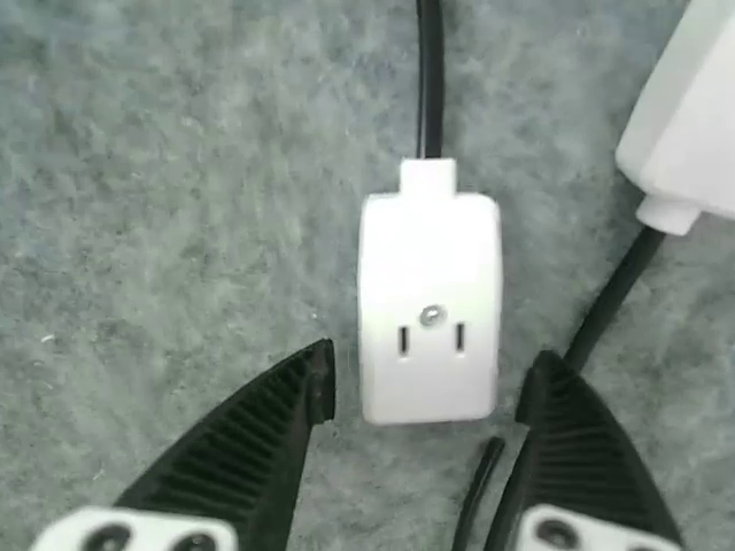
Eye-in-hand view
**Question:** Which is closer to the camera if you compare the spot at pixel (696, 362) and the spot at pixel (43, 171)?
**Answer:** the spot at pixel (43, 171)

**Question:** Let me know whether the spot at pixel (277, 193) is farther from the camera than 6 cm. Return a boolean.
**Answer:** true

**Question:** Less than 29 cm from the camera: is that where the spot at pixel (512, 385) is? Return a boolean.
**Answer:** true

**Question:** How far does the spot at pixel (40, 196) lie from the point of view of this shot?
**Answer:** 12.1 cm

**Question:** How far is the spot at pixel (262, 69) from me, looking through this camera?
**Answer:** 11.7 cm

**Question:** Work out how far the spot at pixel (260, 312) is from the camera's viewpoint.
**Answer:** 13.2 cm

